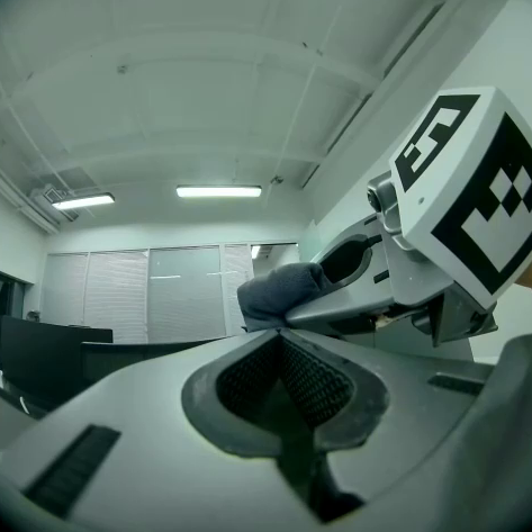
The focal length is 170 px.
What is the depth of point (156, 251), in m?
2.412
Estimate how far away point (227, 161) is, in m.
2.681
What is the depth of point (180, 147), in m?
2.050
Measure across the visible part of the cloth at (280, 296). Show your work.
Real size ≈ 8.7 cm
Edges: (241, 314), (326, 277)
Size in the image = √((326 - 241)² + (314 - 277)²) = 93 px
